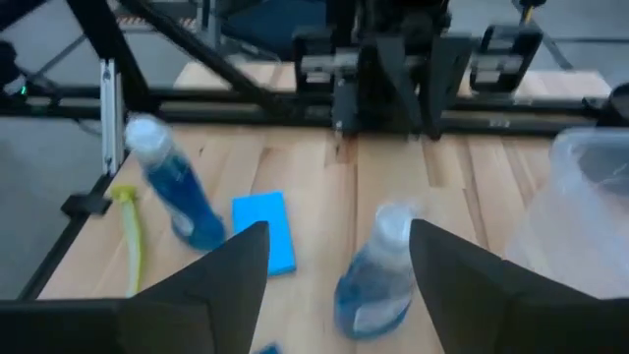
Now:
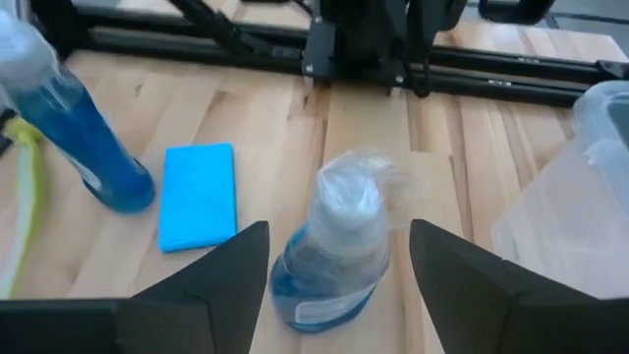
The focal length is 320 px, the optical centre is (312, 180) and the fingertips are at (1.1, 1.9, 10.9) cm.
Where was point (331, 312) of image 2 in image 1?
[382, 318]
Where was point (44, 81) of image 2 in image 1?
[169, 160]
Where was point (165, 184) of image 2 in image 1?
[234, 228]
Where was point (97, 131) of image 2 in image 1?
[196, 191]
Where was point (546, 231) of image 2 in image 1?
[547, 246]
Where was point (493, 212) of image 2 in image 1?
[506, 234]
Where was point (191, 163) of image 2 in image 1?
[253, 210]
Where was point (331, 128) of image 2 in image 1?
[361, 171]
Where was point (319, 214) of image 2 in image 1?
[376, 242]
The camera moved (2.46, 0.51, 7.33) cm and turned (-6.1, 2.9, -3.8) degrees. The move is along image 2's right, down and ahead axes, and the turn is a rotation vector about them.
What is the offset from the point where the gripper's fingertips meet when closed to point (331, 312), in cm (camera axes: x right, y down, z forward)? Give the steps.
Same point in image 1: (382, 318)
Lens distortion: small
With the camera's turn undone = (382, 318) rotated by (6.1, -2.9, 3.8) degrees = (355, 282)
Shift in y = 282 - 312 = -30 px
Pixels from centre = 282 - 180 = 102 px
Depth = (focal length * move down - pixels from centre * move ahead) / shift = (320 * 0.51 - 102 * 7.33) / (-30) = (163.2 - 747.66) / (-30) = -584.46 / (-30) = 19.5 cm
Right of the camera = (x - centre x) * depth / focal length = (331 - 312) * 19.5 / 320 = 1.2 cm
Down from the camera = (y - centre y) * depth / focal length = (312 - 180) * 19.5 / 320 = 8.0 cm
From the fingertips = (right, down, depth) - fingertips = (1.2, 8.0, 19.5) - (1.1, 1.9, 10.9) = (0.1, 6.1, 8.6) cm
Between the fingers? no
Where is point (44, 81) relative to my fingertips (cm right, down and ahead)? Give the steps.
Same point in image 1: (169, 160)
Lens distortion: small
With the camera's turn undone = (169, 160) rotated by (6.1, -2.9, 3.8) degrees = (150, 114)
Shift in x = 150 - 44 = 106 px
Pixels from centre = 150 - 312 = -162 px
Depth = (focal length * move right - pixels from centre * move ahead) / shift = (320 * 2.46 - (-162) * 7.33) / 106 = (787.2 - (-1187.46)) / 106 = 1974.66 / 106 = 18.6 cm
Right of the camera ~ -15.8 cm
Down from the camera ~ -5.9 cm
From the fingertips = (right, down, depth) - fingertips = (-15.8, -5.9, 18.6) - (1.1, 1.9, 10.9) = (-16.9, -7.8, 7.7) cm
Between the fingers? no
